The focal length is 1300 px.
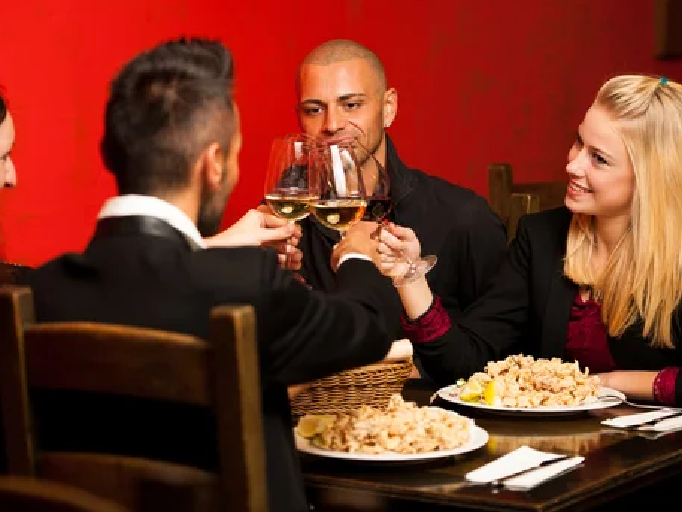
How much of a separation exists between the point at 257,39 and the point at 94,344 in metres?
2.76

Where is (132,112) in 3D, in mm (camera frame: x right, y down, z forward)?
(-289, -198, 1798)

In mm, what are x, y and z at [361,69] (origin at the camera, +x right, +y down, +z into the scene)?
(56, -500, 3501)

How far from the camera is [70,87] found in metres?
3.67

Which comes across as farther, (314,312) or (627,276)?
(627,276)

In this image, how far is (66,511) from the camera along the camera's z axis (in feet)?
3.63

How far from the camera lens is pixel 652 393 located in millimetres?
2470

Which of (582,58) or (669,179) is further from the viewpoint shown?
(582,58)

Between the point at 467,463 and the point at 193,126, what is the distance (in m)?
0.66

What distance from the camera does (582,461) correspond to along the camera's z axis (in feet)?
6.54

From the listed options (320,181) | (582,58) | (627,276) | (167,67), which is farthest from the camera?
(582,58)

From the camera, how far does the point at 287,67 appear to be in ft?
14.3

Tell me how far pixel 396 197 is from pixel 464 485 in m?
1.57

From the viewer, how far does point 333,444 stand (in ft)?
6.46

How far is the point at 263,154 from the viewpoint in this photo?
4.30 meters

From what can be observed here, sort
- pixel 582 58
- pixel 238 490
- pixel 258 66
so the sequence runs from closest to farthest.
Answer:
1. pixel 238 490
2. pixel 258 66
3. pixel 582 58

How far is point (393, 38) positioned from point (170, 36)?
1.12 m

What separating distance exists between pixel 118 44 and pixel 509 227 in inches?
49.1

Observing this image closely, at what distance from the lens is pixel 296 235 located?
2278mm

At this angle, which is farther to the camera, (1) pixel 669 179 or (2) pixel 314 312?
(1) pixel 669 179

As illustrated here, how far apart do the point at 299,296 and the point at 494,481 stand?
410 millimetres

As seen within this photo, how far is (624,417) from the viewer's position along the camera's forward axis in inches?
90.5

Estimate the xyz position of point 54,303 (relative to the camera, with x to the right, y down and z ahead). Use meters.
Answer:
(-0.38, 0.06, 1.74)
